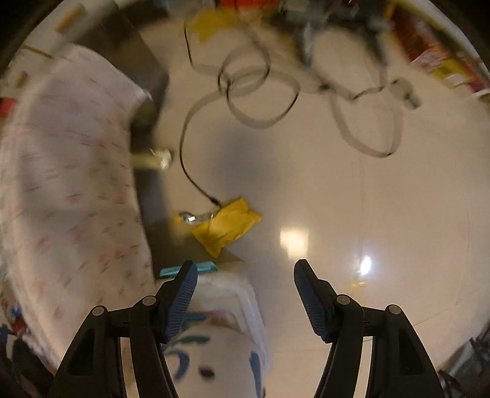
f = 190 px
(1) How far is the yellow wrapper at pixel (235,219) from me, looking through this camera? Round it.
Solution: 13 in
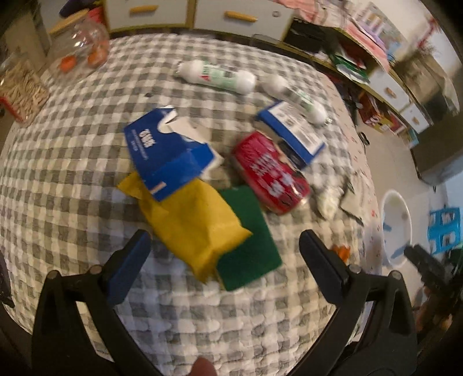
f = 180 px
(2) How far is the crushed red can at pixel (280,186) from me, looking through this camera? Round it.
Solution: 6 in
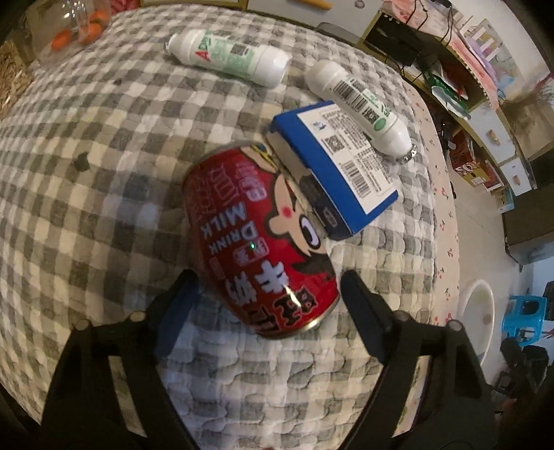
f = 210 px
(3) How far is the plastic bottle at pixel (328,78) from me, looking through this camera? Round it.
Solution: 6 in
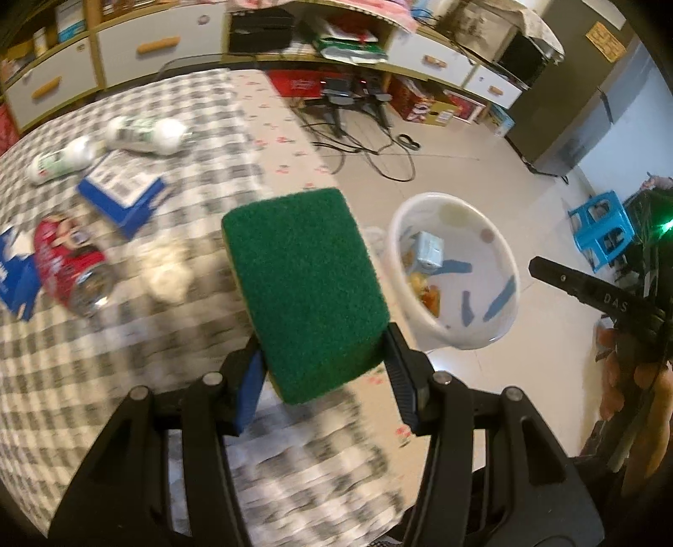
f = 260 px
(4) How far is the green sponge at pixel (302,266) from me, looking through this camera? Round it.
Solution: 4 in
